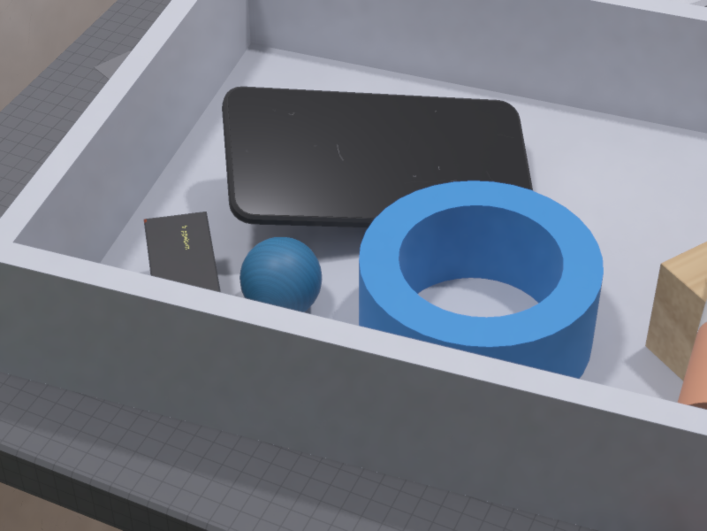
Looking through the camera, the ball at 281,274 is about 69 centimetres away.
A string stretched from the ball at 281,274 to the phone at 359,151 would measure 10 centimetres.
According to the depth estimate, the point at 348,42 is 87 centimetres from the camera.
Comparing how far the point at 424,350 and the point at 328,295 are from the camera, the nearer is the point at 424,350.
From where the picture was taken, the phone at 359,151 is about 76 centimetres away.
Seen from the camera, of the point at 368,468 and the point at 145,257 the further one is the point at 145,257.
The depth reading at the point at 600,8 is 80 centimetres.
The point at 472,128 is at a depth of 78 centimetres.
